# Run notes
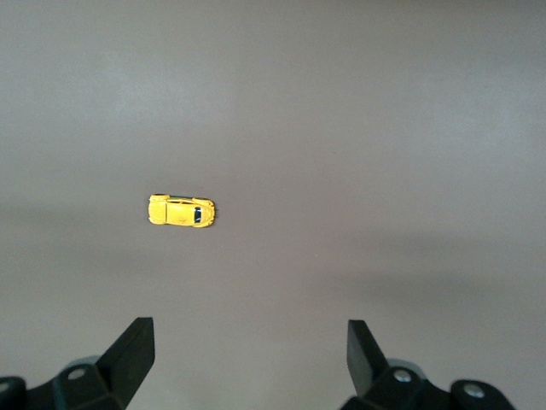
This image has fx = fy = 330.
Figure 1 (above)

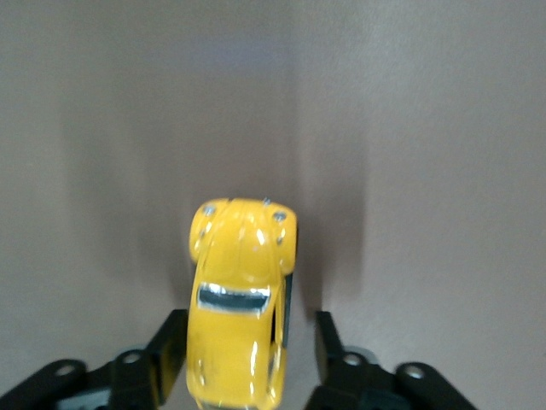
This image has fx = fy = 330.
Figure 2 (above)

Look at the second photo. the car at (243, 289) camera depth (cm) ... 12.7
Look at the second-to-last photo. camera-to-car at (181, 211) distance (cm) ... 51.2
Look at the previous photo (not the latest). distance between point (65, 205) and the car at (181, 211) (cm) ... 21.1
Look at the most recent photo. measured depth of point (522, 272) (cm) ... 14.9
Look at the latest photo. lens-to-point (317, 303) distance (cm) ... 15.7
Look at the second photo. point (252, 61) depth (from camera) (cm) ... 14.2
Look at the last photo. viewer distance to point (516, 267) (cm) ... 14.9
